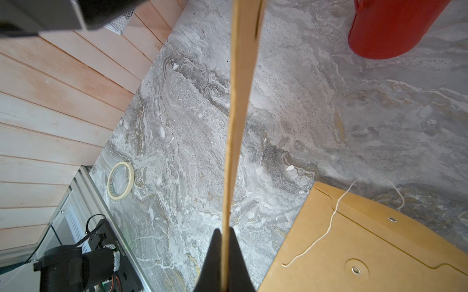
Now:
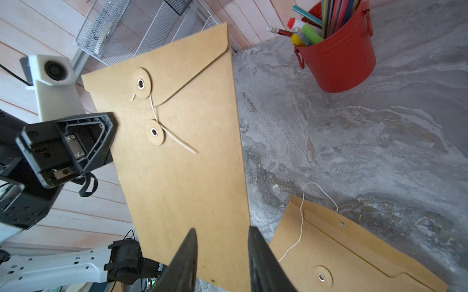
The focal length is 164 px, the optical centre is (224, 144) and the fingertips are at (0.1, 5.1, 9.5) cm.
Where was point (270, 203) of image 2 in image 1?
[285, 188]
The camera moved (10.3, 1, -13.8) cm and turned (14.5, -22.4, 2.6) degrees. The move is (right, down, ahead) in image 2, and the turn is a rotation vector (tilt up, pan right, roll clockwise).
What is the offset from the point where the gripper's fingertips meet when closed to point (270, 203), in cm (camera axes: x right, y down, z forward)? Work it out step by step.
Same point in image 1: (285, 188)
Lens distortion: small
Without the rotation = (285, 188) rotated by (-14.5, 22.4, -2.6) degrees = (397, 254)
Parallax in x = 397 - 270 = 127 px
Pixels from centre = 397 - 224 = 173 px
Depth = (focal length * move right - pixels from centre * move ahead) / parallax = (164 * 10.3 - 173 * (-13.8)) / 127 = (1689.2 - (-2387.4)) / 127 = 4076.6 / 127 = 32.1 cm
Right of the camera ~ 9.1 cm
Down from the camera ~ 10.9 cm
From the fingertips = (right, down, depth) - fingertips = (9.1, 10.9, 32.1) - (0.1, 5.1, 9.5) = (9.0, 5.8, 22.6) cm
Between the fingers? no
